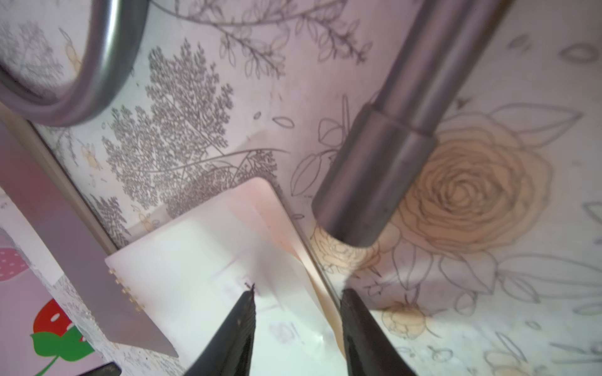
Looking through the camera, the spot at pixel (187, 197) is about 11 cm away.
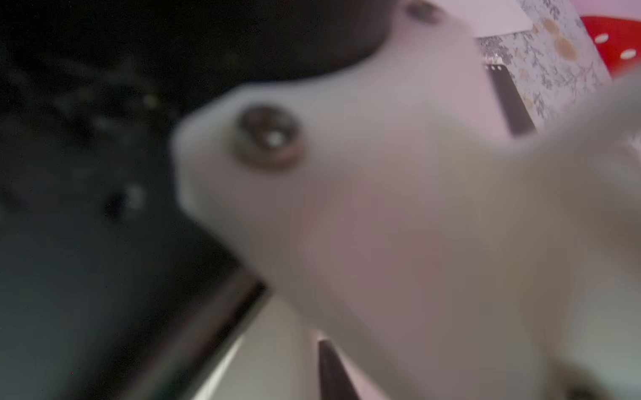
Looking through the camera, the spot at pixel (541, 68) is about 45 cm away.
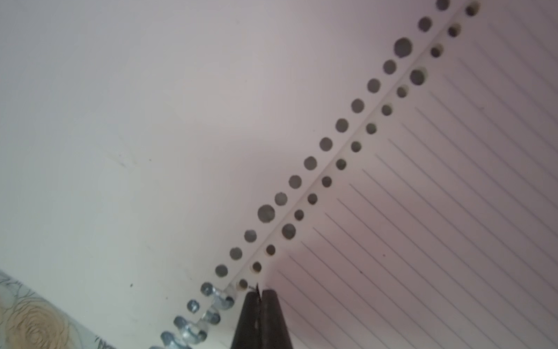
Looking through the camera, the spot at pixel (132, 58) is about 9 cm away.
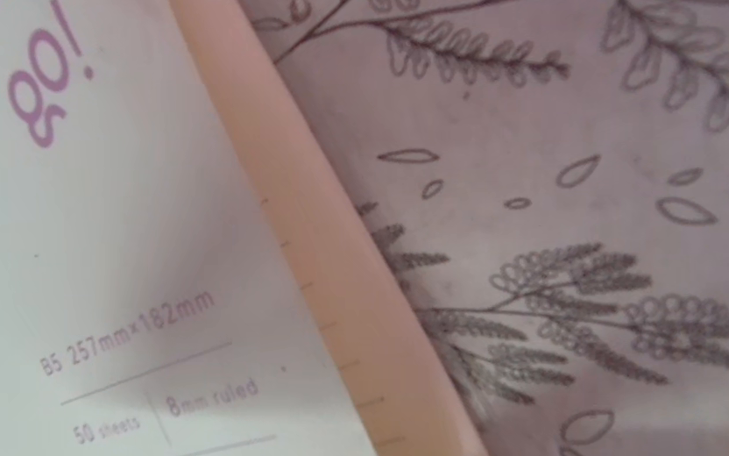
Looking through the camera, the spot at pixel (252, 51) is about 10 cm away.
